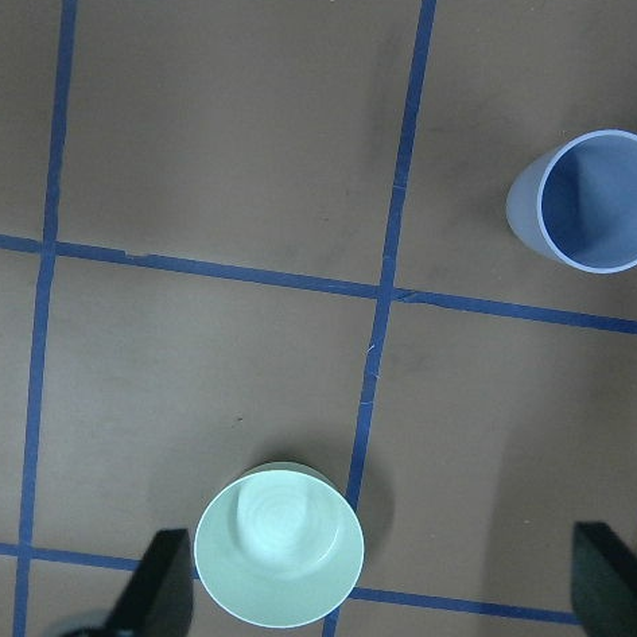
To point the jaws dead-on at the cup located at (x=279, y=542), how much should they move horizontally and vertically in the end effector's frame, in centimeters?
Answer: The alignment correction needed for the cup located at (x=279, y=542) in the tool frame is 5.4 centimeters left and 14.5 centimeters down.
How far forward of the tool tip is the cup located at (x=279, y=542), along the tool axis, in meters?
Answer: 0.298 meters or so.
